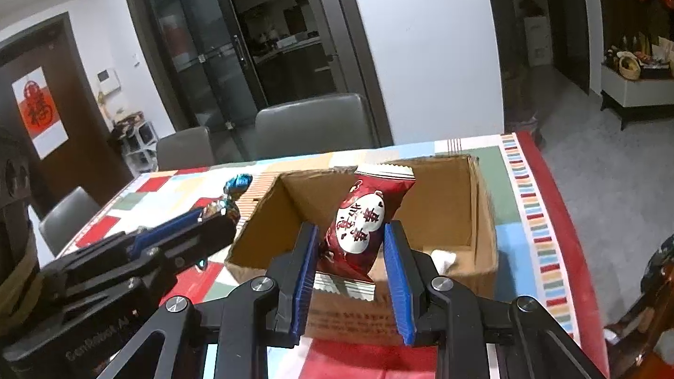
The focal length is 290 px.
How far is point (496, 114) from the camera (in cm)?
131.3
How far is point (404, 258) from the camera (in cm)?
9.4
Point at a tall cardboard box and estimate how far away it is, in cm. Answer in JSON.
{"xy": [446, 212], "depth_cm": 32.5}
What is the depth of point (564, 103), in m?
1.960
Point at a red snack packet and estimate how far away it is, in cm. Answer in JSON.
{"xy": [352, 239], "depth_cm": 11.7}
